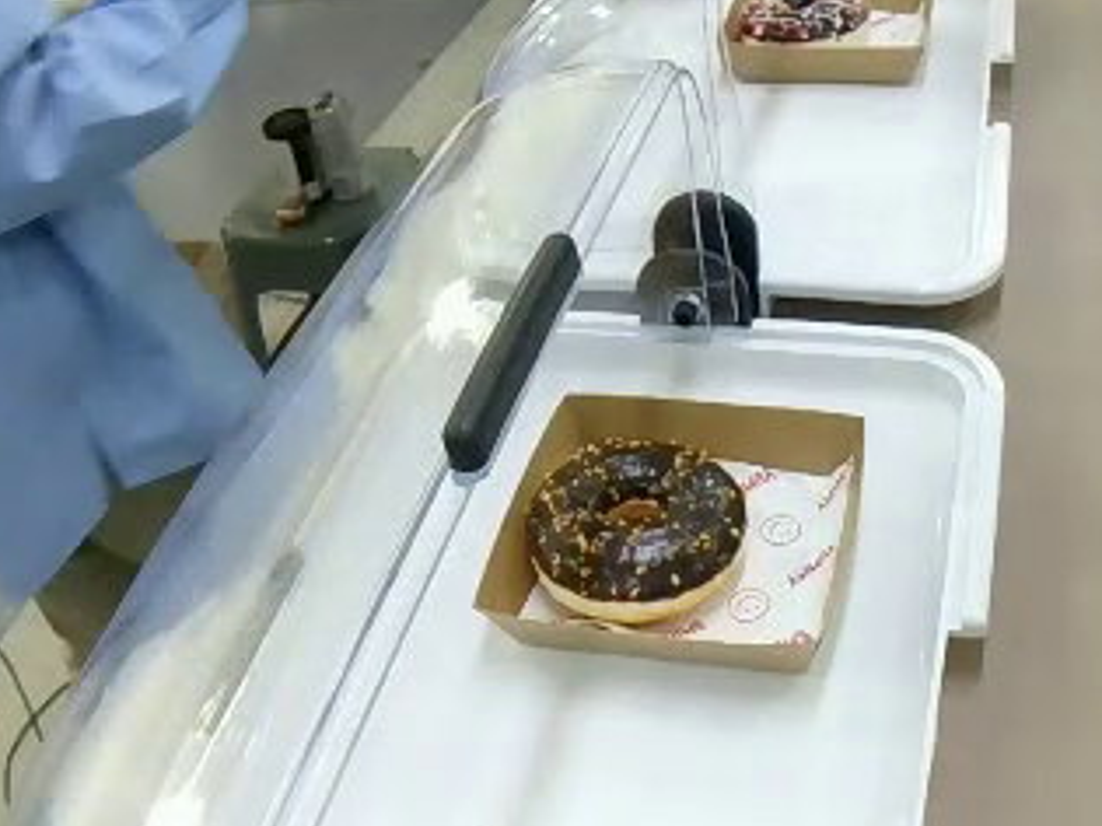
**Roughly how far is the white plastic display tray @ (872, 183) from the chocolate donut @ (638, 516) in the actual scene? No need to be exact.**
33 centimeters

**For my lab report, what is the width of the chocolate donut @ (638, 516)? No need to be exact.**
9 centimeters

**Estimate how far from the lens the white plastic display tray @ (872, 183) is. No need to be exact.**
77 centimeters

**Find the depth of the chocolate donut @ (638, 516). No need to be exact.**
55 centimeters

